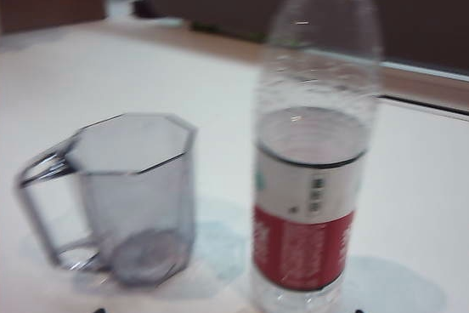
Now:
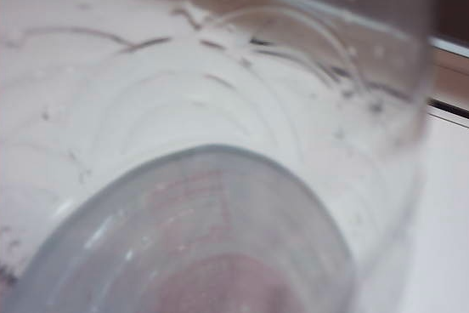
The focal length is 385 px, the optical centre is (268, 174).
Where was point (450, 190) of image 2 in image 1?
[433, 151]
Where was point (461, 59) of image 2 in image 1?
[449, 83]
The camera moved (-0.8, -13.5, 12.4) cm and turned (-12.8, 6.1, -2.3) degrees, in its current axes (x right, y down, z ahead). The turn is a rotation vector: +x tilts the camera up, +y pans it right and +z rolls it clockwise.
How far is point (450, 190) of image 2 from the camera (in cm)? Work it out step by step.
In image 1: (433, 151)
Lens distortion: small
Without the rotation = (433, 151) rotated by (12.8, -6.1, 2.3) degrees = (394, 71)
Disparity in y = 71 − 190 = -119 px
Pixels from centre = 71 − 174 = -103 px
Depth = (focal length × move down − pixels from centre × move ahead) / disparity = (385 × (-13.5) − (-103) × 12.4) / (-119) = (-5197.5 − (-1277.2)) / (-119) = -3920.3 / (-119) = 32.9 cm
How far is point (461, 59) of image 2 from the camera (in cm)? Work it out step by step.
In image 1: (449, 83)
Lens distortion: small
Without the rotation = (449, 83) rotated by (12.8, -6.1, 2.3) degrees = (418, -1)
Disparity in y = -1 − 59 = -60 px
Pixels from centre = -1 − 174 = -175 px
Depth = (focal length × move down − pixels from centre × move ahead) / disparity = (385 × (-13.5) − (-175) × 12.4) / (-60) = (-5197.5 − (-2170)) / (-60) = -3027.5 / (-60) = 50.5 cm
